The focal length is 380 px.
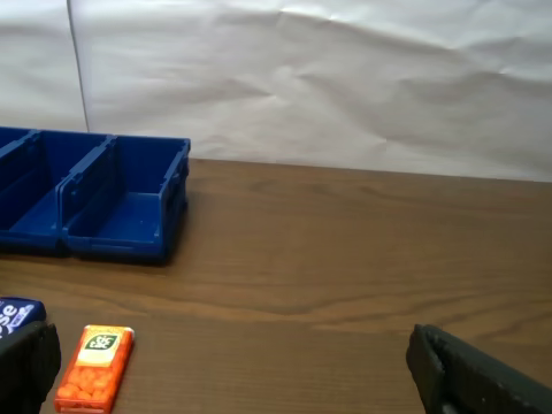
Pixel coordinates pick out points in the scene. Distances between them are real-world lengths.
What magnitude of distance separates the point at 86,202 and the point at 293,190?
285 millimetres

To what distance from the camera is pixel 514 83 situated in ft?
1.882

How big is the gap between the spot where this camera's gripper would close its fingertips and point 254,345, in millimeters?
219

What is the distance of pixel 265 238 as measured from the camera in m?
0.438

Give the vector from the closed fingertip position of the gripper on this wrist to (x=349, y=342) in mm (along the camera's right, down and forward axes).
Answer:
(70, 80, 219)

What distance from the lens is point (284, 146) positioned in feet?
1.978

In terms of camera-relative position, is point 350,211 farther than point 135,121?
No

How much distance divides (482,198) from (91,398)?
570 millimetres

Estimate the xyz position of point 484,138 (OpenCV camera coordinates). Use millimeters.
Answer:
(321, -106, 617)

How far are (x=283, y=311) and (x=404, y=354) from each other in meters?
0.103

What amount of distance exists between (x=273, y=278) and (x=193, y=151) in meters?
0.307

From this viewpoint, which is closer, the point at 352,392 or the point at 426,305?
the point at 352,392

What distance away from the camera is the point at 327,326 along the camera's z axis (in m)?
0.329

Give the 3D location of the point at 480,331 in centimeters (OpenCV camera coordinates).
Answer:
(17.7, 10.9, 34.5)

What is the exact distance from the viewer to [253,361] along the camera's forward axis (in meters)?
0.288

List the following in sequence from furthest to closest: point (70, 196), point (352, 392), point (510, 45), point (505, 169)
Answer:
point (505, 169) > point (510, 45) > point (70, 196) > point (352, 392)

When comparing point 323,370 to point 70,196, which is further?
point 70,196

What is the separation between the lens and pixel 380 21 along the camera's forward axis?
1.710ft

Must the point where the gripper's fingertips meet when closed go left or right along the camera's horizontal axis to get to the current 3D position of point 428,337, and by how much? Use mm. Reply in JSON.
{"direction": "right", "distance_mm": 46}

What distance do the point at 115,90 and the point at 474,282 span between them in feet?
1.735

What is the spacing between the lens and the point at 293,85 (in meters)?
0.555

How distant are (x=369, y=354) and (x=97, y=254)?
10.90 inches

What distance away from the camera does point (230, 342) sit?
301 millimetres

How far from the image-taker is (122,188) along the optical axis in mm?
470

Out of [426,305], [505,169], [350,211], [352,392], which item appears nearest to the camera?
[352,392]

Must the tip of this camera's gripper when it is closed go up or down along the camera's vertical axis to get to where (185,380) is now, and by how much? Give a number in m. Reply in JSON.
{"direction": "down", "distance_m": 0.094}

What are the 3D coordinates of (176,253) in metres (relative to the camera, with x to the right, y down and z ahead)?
(-0.107, 0.050, 0.394)
